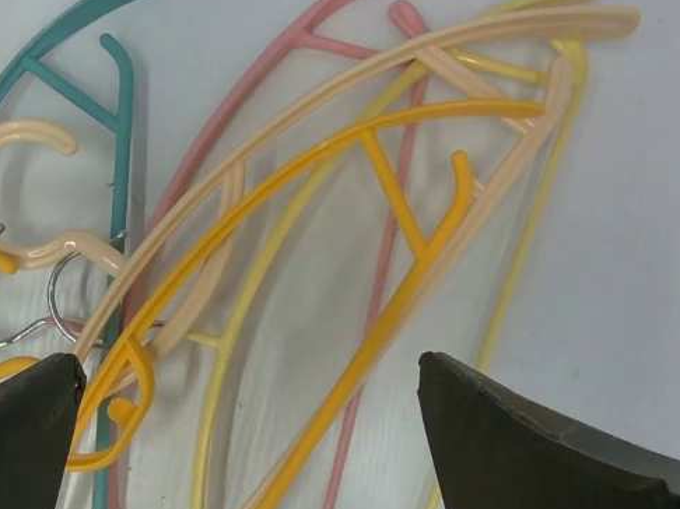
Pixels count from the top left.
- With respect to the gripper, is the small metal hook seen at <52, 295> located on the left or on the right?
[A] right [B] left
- B
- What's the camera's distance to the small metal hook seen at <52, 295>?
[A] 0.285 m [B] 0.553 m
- A
